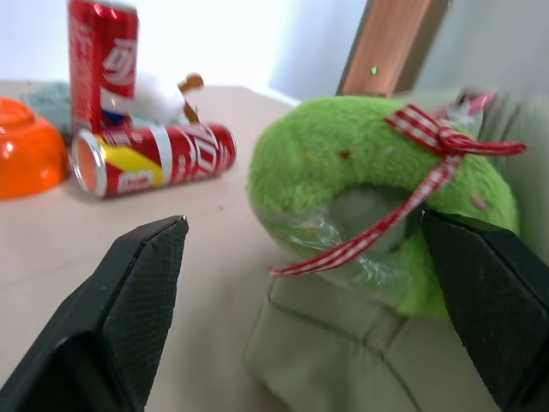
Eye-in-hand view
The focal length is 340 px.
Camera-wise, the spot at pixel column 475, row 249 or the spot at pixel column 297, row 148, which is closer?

The spot at pixel column 475, row 249.

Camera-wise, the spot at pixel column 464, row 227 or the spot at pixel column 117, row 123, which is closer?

The spot at pixel column 464, row 227.

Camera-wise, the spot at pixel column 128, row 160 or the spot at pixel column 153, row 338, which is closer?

The spot at pixel column 153, row 338.

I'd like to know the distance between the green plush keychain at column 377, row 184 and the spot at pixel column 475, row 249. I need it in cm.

3.2 cm.

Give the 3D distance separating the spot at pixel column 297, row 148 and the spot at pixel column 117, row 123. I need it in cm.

27.9 cm.

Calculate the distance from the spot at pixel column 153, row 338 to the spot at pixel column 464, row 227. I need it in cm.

7.7 cm.

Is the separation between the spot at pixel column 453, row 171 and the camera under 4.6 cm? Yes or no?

No.

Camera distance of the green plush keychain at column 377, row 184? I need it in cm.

9.8 cm.

